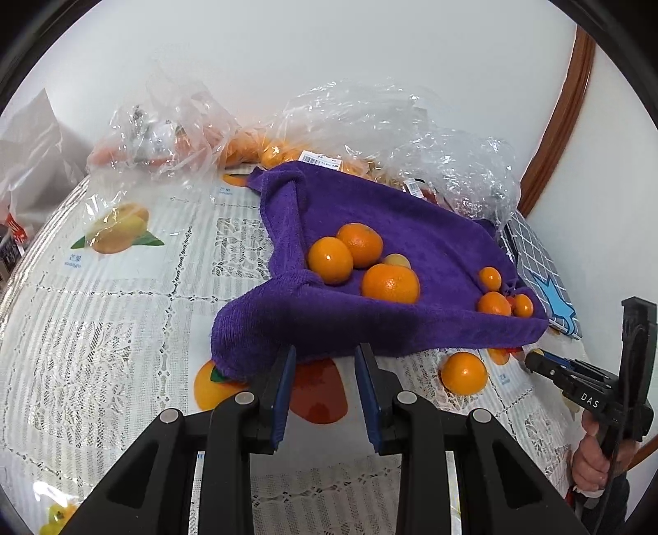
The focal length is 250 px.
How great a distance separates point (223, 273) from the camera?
6.71 inches

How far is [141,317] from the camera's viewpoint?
12.3 cm

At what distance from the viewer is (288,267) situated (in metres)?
0.15

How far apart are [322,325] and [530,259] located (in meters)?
0.50

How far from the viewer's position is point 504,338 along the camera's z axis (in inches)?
7.98

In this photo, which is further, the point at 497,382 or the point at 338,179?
the point at 338,179

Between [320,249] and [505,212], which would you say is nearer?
[320,249]

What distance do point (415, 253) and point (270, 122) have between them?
27.5 cm

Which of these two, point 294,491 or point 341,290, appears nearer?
point 294,491

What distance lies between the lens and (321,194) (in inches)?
11.13

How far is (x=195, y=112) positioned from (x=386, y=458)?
35.2cm

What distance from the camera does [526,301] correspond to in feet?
0.82

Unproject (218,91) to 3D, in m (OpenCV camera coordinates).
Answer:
(-0.171, -0.311, 0.289)

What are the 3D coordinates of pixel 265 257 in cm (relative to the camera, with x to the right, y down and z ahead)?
(-4.7, -2.2, 19.6)

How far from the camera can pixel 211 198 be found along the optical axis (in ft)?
0.75

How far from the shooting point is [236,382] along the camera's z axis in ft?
0.39

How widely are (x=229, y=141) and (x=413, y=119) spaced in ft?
1.07

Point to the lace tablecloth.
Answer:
(103, 329)
